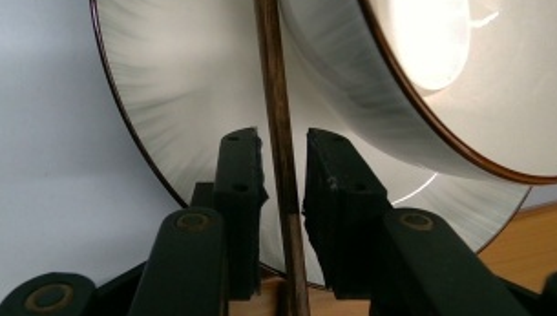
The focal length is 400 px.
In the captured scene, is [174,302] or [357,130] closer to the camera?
[174,302]

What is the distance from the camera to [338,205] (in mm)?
79

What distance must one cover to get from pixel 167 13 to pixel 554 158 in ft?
0.372

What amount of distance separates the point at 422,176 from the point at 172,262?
4.93 inches

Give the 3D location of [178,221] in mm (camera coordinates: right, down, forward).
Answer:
(-18, 12, 71)

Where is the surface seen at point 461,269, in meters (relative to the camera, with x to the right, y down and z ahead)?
(0.028, 0.017, 0.062)

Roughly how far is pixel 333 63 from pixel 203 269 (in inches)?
2.19

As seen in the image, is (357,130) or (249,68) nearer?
(357,130)

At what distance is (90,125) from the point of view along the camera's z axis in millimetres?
118

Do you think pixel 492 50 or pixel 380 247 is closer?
pixel 380 247

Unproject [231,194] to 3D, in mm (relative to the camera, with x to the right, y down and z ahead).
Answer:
(-9, 7, 76)

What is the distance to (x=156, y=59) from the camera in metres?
0.114

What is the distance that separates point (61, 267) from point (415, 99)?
10.8cm

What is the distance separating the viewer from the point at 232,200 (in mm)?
76

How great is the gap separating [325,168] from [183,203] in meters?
0.033

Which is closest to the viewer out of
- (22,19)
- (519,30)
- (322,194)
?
(322,194)

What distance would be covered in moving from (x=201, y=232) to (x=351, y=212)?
0.029 meters

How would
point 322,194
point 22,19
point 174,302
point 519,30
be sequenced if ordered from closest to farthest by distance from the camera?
point 174,302, point 322,194, point 22,19, point 519,30

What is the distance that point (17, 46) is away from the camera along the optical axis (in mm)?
110

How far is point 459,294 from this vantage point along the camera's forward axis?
5.7 cm

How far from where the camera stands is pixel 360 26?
0.251ft

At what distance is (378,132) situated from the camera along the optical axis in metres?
0.099

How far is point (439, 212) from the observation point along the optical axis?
15.5 cm
